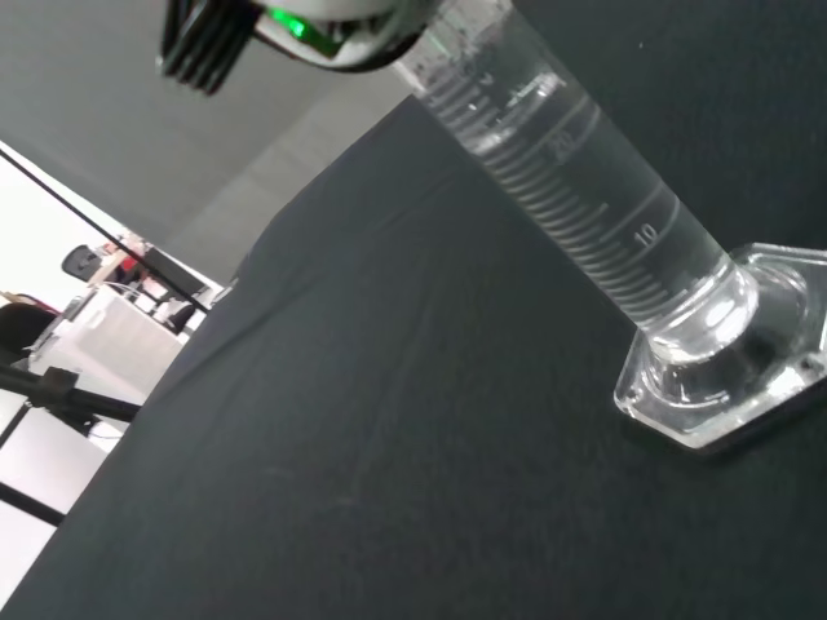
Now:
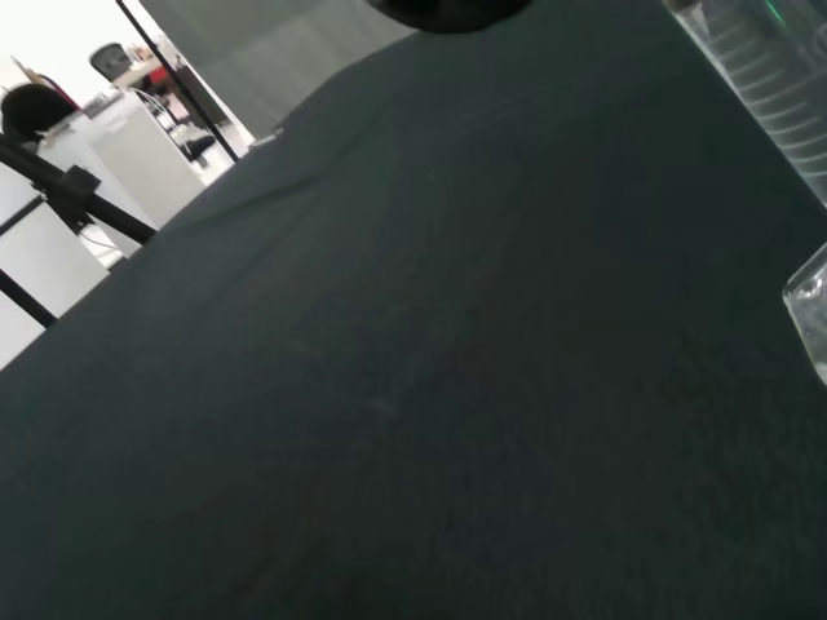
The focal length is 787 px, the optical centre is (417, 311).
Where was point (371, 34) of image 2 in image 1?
[306, 171]
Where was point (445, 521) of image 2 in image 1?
[407, 583]
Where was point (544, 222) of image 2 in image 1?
[455, 293]
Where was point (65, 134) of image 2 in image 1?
[50, 343]
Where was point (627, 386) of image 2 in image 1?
[534, 414]
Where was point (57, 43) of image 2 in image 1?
[27, 261]
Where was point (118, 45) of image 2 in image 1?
[84, 247]
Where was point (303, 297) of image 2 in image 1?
[270, 424]
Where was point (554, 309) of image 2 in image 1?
[472, 366]
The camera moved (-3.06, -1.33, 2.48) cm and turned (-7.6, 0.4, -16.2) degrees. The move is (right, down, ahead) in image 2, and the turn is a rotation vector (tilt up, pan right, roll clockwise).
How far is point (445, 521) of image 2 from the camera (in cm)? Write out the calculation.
Same point in image 1: (407, 583)
Lens distortion: small
With the camera's turn undone = (407, 583) rotated by (7.6, -0.4, 16.2) degrees = (343, 458)
Disparity in x = 343 − 445 = -102 px
Pixels from centre = 343 − 417 = -74 px
Depth = (focal length × move right − pixels from centre × move ahead) ÷ disparity = (787 × (-3.06) − (-74) × 2.48) ÷ (-102) = (-2408.22 − (-183.52)) ÷ (-102) = -2224.7 ÷ (-102) = 21.8 cm
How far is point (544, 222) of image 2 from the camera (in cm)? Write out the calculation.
Same point in image 1: (455, 293)
Lens distortion: small
With the camera's turn undone = (455, 293) rotated by (7.6, -0.4, 16.2) degrees = (468, 200)
Disparity in x = 468 − 544 = -76 px
Pixels from centre = 468 − 417 = 51 px
Depth = (focal length × move right − pixels from centre × move ahead) ÷ disparity = (787 × (-3.06) − 51 × 2.48) ÷ (-76) = (-2408.22 − 126.48) ÷ (-76) = -2534.7 ÷ (-76) = 33.4 cm
